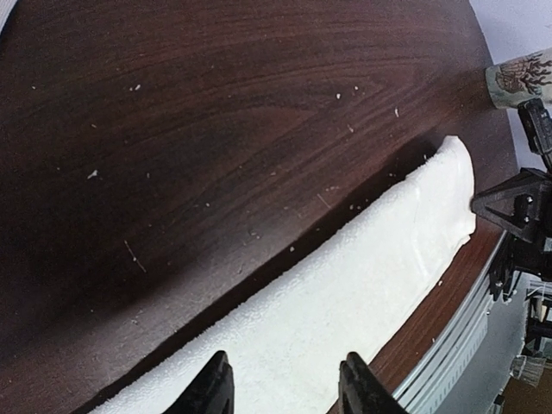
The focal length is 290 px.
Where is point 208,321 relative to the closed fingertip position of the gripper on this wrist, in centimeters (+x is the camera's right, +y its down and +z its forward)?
(-4.2, 0.4, 5.4)

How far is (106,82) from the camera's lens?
11.4 centimetres

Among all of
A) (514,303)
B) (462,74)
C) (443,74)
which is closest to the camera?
(443,74)

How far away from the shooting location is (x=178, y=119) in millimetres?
135

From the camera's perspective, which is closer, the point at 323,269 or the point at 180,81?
the point at 180,81

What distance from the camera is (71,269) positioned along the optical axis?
4.34 inches

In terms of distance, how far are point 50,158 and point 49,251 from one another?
4.3 cm

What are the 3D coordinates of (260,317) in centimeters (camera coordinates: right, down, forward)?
(-1.3, 5.6, 15.2)

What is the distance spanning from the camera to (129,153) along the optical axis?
0.124 m

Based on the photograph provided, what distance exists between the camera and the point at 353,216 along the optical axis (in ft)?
0.650

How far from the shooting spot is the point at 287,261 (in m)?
0.172

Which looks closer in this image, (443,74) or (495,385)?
(443,74)

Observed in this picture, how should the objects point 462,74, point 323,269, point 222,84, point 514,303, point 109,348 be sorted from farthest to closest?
point 514,303 → point 462,74 → point 323,269 → point 222,84 → point 109,348

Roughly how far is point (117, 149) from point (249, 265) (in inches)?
3.64

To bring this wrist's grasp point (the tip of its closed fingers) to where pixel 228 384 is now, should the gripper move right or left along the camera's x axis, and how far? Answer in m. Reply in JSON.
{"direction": "left", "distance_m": 0.021}

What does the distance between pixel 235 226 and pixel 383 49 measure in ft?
0.650

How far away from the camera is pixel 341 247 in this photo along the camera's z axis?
0.590ft

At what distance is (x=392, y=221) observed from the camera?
0.202 metres

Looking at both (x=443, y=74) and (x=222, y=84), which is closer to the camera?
(x=222, y=84)

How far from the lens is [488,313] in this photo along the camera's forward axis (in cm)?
36.6

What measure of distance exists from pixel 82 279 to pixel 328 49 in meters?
0.208

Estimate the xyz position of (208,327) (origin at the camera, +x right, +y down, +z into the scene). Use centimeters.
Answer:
(-4.1, 6.1, 14.7)

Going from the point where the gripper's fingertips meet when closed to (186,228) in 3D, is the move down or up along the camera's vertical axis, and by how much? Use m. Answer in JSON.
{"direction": "up", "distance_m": 0.047}

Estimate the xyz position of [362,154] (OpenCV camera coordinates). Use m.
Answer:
(0.057, -0.044, 0.201)

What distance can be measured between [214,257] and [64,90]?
4.59 inches

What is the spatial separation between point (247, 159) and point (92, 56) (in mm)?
102

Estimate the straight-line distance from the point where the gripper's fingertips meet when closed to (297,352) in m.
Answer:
0.081
